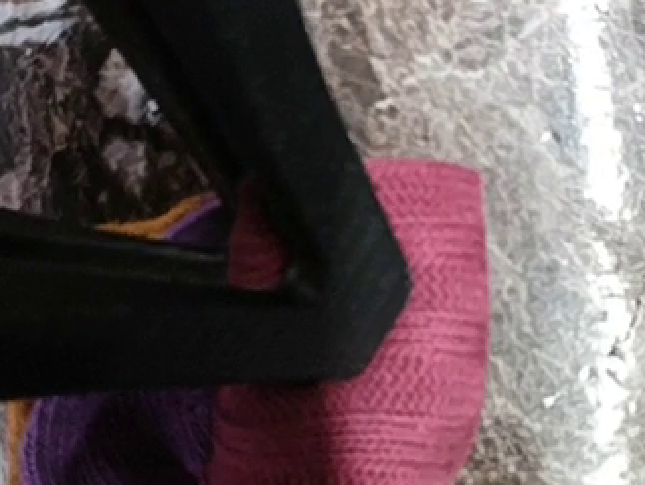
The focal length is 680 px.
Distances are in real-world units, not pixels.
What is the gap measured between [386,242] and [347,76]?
40 millimetres

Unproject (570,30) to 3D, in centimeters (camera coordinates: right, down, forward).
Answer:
(4.1, -3.4, 10.3)

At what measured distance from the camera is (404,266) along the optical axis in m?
0.083

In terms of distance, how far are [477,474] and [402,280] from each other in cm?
4.4

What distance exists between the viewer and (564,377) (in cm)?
10.4

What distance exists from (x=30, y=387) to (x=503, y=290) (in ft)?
0.243

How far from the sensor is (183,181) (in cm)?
11.2

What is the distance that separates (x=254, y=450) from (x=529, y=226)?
0.181ft

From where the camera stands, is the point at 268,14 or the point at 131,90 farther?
the point at 131,90

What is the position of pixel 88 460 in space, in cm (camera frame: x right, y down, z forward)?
(-3.6, 3.4, 9.7)

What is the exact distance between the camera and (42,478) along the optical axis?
94mm

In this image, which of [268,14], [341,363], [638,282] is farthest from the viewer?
[638,282]

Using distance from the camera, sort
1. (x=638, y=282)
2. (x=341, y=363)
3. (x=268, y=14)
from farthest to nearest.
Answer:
(x=638, y=282)
(x=341, y=363)
(x=268, y=14)

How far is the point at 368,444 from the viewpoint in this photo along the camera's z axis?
77 millimetres

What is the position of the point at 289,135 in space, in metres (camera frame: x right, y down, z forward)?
(-0.003, -0.010, 0.063)

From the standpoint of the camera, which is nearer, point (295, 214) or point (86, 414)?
point (295, 214)

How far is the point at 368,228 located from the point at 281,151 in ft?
0.055

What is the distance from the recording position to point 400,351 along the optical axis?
8.2cm

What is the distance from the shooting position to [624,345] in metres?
0.102

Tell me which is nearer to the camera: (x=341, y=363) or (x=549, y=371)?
(x=341, y=363)

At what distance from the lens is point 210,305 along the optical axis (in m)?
0.065

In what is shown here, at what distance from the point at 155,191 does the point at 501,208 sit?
57mm

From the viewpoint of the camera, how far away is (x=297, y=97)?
2.44 inches
